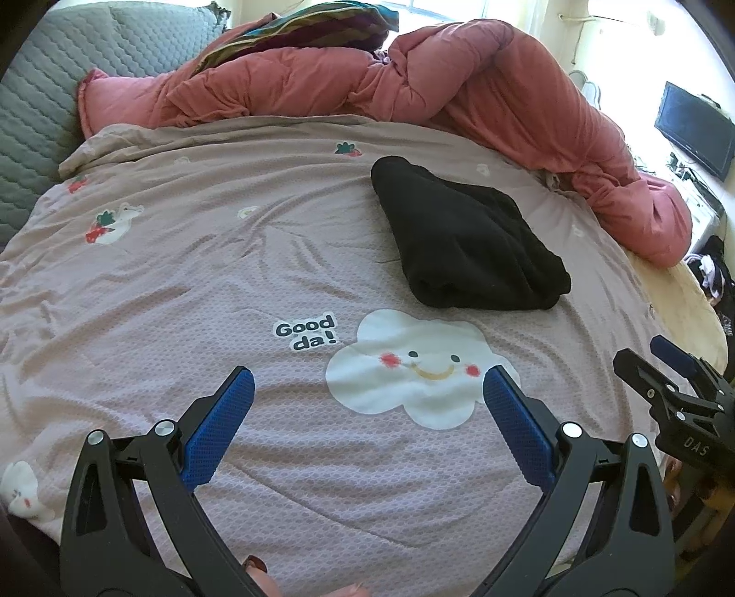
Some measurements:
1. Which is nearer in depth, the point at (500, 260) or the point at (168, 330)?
That's the point at (168, 330).
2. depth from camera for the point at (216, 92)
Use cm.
40.6 cm, roughly.
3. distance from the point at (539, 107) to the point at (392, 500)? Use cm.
That's roughly 68.5 cm.
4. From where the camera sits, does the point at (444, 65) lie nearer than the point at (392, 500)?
Nope
